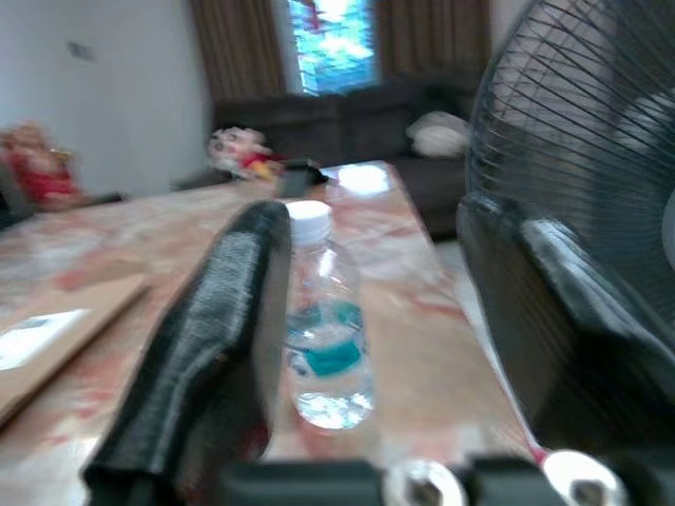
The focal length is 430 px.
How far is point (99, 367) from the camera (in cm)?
38.1
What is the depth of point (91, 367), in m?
0.383
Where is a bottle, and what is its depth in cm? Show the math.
Pixel: (327, 348)
Opposite edges: (306, 201), (337, 428)
Size in pixels = √((337 - 306)² + (428 - 201)²) = 229 px
Actual size ≈ 13.7 cm
Depth = focal length · actual size / size in pixels = 430 · 13.7 / 229 = 25.7 cm
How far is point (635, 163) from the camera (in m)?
0.270
